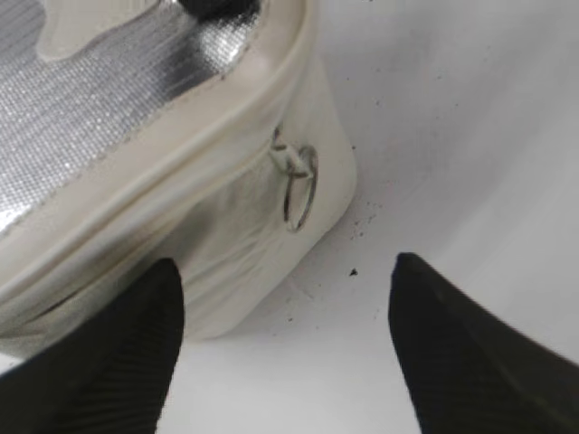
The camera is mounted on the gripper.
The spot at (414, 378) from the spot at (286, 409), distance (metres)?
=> Roughly 0.107 m.
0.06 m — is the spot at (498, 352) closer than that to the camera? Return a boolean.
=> False
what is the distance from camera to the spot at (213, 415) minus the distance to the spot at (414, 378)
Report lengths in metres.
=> My estimate is 0.096 m.
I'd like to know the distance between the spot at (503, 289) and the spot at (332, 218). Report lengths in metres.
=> About 0.078 m.
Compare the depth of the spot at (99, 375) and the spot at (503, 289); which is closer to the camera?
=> Looks like the spot at (99, 375).
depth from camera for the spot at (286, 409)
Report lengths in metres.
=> Its depth is about 0.194 m.
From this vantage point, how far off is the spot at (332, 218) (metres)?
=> Maybe 0.201 m.
